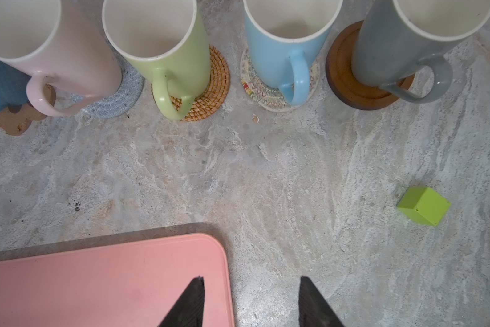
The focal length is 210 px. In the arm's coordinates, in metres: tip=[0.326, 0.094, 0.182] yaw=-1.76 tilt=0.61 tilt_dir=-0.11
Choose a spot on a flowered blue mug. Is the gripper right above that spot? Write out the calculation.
Flowered blue mug: pixel (5, 84)
Spot straight below the gripper: (256, 232)
Gap right in the picture ≈ -0.309 m
Gap up in the picture ≈ 0.167 m
Picture right, in the arm's axes = (cos(yaw), sin(yaw)) = (cos(-1.76), sin(-1.76)) = (-0.188, -0.982)
Picture up, in the arm's axes = (-sin(yaw), cos(yaw)) = (0.982, -0.188)
Move = gap right × picture right + gap up × picture up = -0.309 × (-0.188, -0.982) + 0.167 × (0.982, -0.188) = (0.222, 0.272) m
Target = tip + move = (0.326, 0.094) + (0.222, 0.272) = (0.548, 0.366) m
Distance to move = √(0.222² + 0.272²) = 0.351 m
Lined up (within 0.02 m)? 0.351 ≥ 0.02, so no
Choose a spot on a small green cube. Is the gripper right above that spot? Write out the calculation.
Small green cube: pixel (422, 204)
Spot straight below the gripper: (256, 232)
Gap right in the picture ≈ 0.185 m
Gap up in the picture ≈ 0.035 m
Picture right, in the arm's axes = (cos(yaw), sin(yaw)) = (cos(-1.76), sin(-1.76)) = (-0.188, -0.982)
Picture up, in the arm's axes = (-sin(yaw), cos(yaw)) = (0.982, -0.188)
Move = gap right × picture right + gap up × picture up = 0.185 × (-0.188, -0.982) + 0.035 × (0.982, -0.188) = (0.000, -0.188) m
Target = tip + move = (0.326, 0.094) + (0.000, -0.188) = (0.326, -0.094) m
Distance to move = √(0.000² + (-0.188)²) = 0.188 m
Lined up (within 0.02 m)? 0.188 ≥ 0.02, so no
